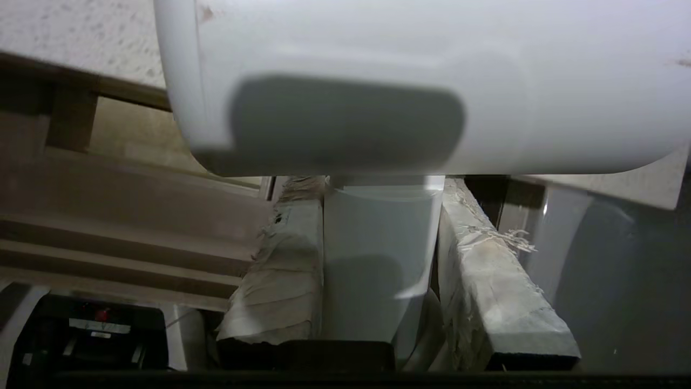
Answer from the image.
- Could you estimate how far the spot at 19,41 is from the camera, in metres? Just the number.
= 0.191
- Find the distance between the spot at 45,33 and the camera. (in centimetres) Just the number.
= 19.3
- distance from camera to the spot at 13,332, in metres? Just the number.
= 0.683
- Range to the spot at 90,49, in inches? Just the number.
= 7.7
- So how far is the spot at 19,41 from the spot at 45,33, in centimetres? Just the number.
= 1.4
